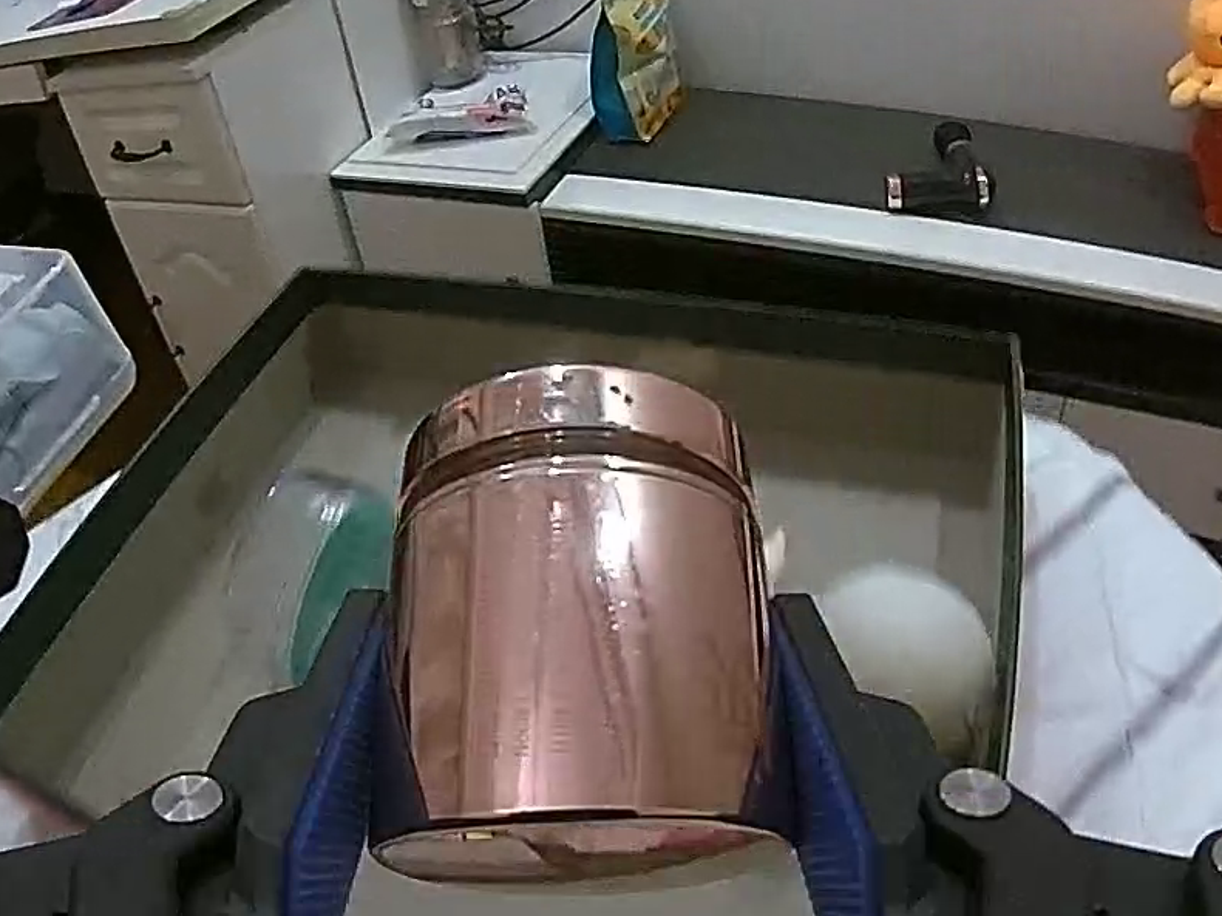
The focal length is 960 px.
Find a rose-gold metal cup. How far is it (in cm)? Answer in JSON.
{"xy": [577, 538], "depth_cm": 9.6}
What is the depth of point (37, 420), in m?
0.148
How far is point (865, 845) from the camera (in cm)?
7.0
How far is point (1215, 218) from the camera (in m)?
0.910
